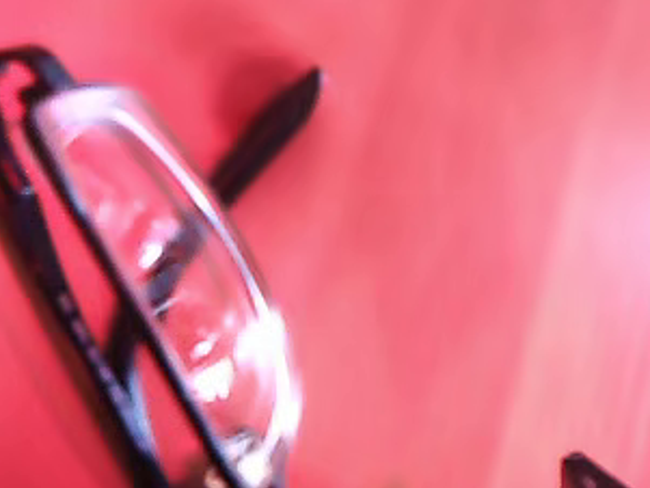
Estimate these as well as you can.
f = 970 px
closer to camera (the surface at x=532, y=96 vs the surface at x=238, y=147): the surface at x=238, y=147
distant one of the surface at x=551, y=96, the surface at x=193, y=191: the surface at x=551, y=96
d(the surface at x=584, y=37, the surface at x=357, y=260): 0.072 m
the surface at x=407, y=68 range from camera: 0.161 m
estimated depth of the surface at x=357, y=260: 0.153 m
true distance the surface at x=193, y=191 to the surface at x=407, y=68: 0.050 m
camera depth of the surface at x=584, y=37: 0.189 m
